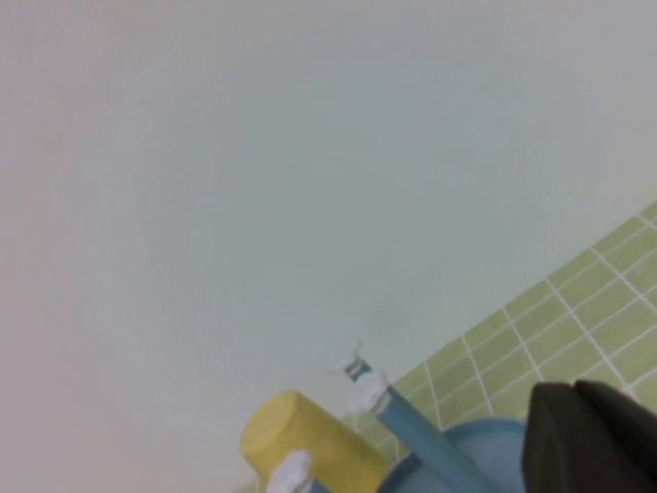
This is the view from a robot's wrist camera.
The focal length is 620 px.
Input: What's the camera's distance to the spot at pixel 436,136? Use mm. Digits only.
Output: 549
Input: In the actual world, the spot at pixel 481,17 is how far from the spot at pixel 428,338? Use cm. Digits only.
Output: 31.3
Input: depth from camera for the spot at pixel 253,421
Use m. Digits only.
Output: 0.456
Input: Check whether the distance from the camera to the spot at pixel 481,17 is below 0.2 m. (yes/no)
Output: No.
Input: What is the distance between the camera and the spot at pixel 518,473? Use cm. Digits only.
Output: 43.8
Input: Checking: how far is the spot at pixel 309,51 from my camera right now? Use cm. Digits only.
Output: 51.9
